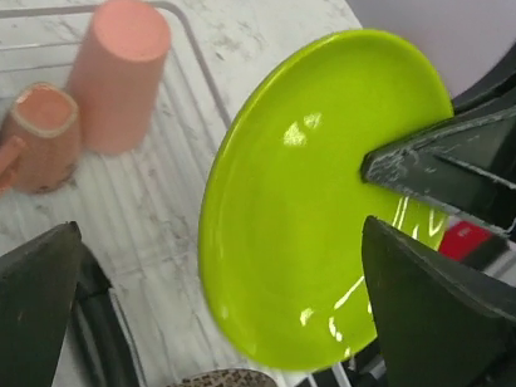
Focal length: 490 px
Along the gripper's pointing direction, the small salmon mug at column 33, row 161 lies ahead of the fingertips by 17 centimeters.
The TCP must translate sideways to align with the small salmon mug at column 33, row 161, by 15 centimeters to the left.
For the fingertips to be even with the plate at column 286, row 205, the arm must advance 5 centimeters.
